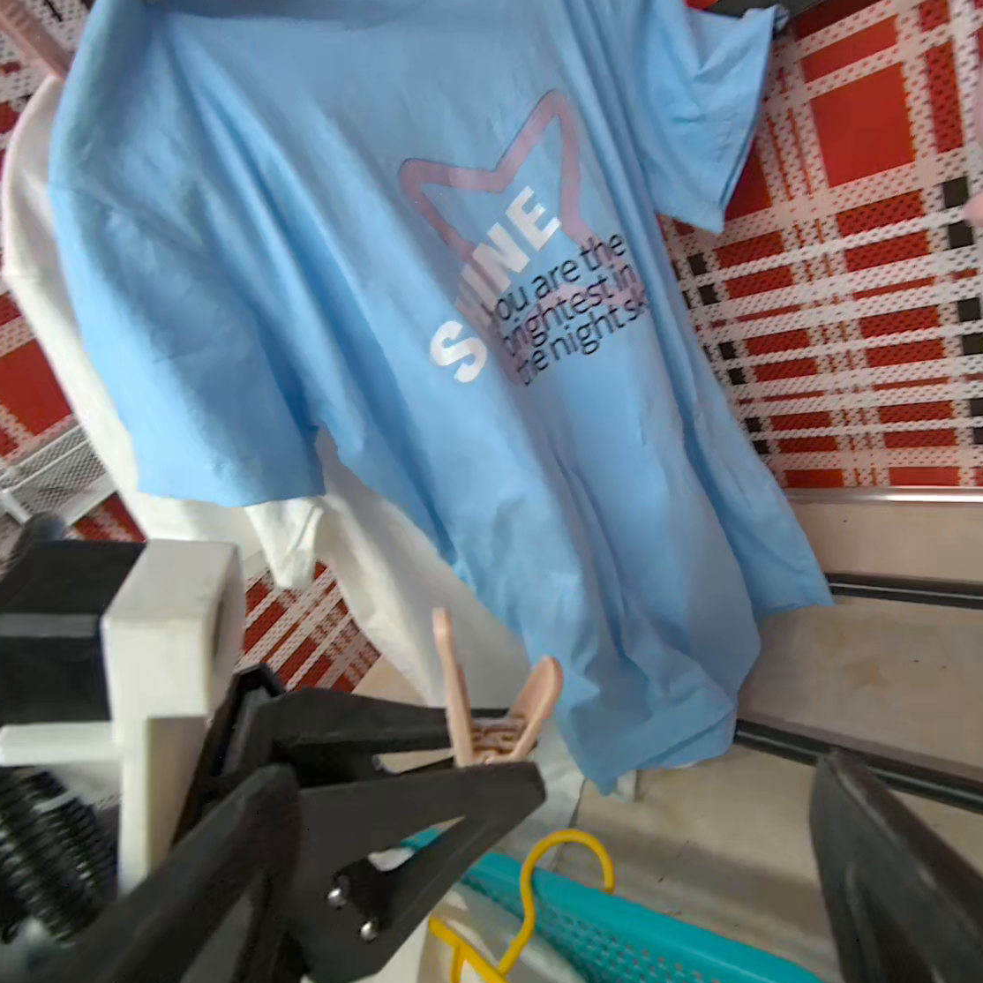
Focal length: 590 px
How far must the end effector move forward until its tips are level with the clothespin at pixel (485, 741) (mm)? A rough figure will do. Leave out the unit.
75

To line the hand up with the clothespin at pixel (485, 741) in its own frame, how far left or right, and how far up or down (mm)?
left by 22; down by 71

